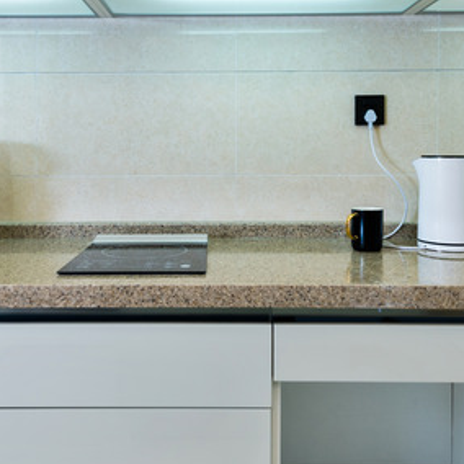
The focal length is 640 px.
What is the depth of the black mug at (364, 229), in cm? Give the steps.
Endpoints: (364, 207), (364, 251)
True size: about 11.2 cm
Size in the image = 251 - 207 = 44 px
Distance = focal length * true size / size in the image = 640 * 11.2 / 44 = 162.9 cm
